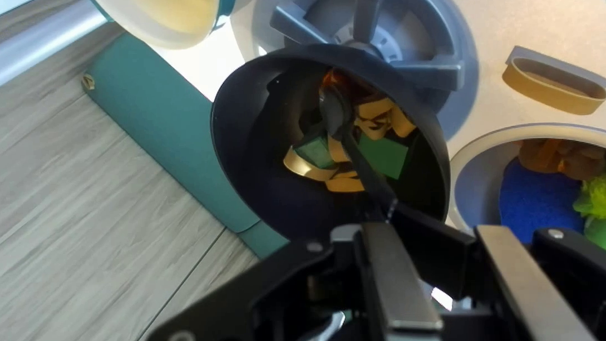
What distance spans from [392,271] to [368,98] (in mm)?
180

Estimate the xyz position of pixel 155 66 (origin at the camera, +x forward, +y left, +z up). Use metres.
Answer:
(1.362, 0.491, 0.348)

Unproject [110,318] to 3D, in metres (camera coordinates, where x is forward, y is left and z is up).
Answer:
(1.293, 0.601, -0.463)

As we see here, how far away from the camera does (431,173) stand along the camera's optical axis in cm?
25.8

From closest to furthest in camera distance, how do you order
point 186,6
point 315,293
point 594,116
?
point 315,293 < point 594,116 < point 186,6

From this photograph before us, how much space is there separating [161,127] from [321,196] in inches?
46.14

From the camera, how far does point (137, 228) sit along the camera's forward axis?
4.619 feet

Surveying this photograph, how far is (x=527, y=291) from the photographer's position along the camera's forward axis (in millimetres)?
92

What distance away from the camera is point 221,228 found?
1600 mm

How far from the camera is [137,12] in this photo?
28.2 centimetres

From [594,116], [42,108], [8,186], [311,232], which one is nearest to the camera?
[594,116]

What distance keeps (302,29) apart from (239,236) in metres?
1.407

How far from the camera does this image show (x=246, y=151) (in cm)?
32.8

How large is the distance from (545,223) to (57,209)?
4.438ft

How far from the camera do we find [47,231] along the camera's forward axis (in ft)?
4.102

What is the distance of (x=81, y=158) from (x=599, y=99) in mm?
1446

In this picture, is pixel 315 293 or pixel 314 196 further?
pixel 314 196

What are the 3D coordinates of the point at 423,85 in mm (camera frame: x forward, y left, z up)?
(266, -79, 56)

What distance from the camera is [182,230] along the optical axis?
1502 millimetres

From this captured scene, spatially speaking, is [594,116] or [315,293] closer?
[315,293]

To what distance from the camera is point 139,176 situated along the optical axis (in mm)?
1458

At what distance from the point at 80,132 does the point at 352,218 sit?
1.319 m

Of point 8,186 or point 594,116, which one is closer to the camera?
point 594,116
